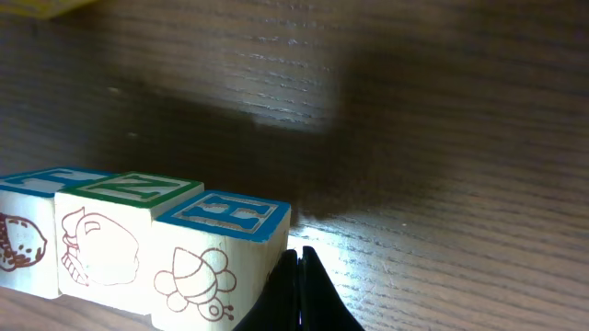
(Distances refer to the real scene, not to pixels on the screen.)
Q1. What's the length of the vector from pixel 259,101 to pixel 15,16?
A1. From pixel 259,101 to pixel 15,16 it is 9.7 cm.

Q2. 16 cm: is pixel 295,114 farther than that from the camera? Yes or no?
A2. no

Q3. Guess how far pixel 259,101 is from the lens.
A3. From the lens, pixel 259,101 is about 10.1 cm away.

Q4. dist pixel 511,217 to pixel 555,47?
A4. The straight-line distance between pixel 511,217 and pixel 555,47 is 5.2 cm.

